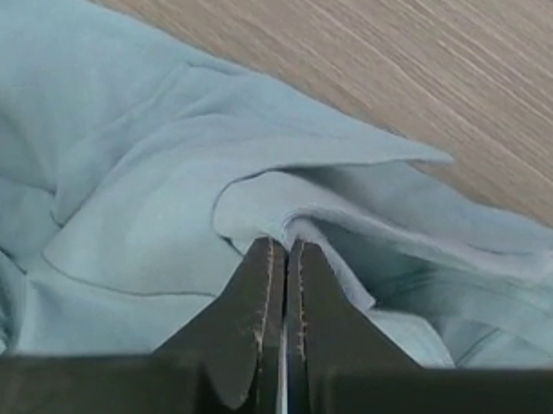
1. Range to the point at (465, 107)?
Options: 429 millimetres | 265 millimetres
429 millimetres
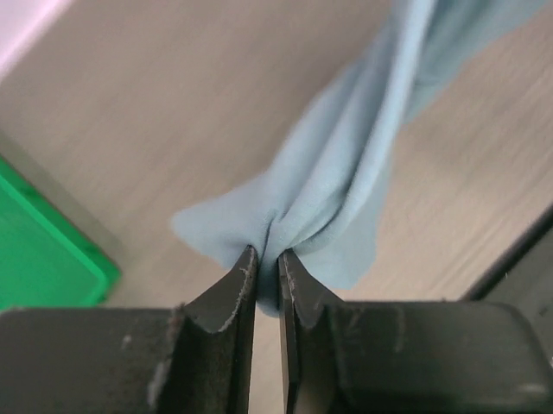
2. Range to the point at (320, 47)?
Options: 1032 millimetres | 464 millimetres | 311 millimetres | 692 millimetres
464 millimetres
